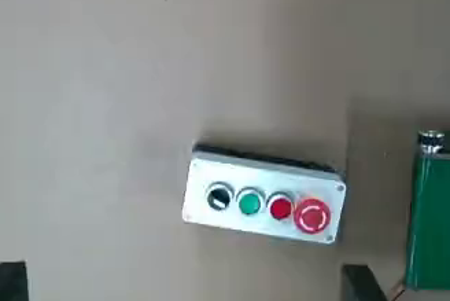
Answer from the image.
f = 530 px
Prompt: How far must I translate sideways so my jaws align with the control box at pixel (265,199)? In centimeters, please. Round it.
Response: Right 5 centimeters.

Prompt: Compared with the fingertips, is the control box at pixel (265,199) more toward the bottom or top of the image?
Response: Top.

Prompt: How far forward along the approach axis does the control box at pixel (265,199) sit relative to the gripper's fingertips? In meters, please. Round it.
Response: Approximately 0.40 meters.

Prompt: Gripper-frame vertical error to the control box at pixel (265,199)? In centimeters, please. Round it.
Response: Down 11 centimeters.

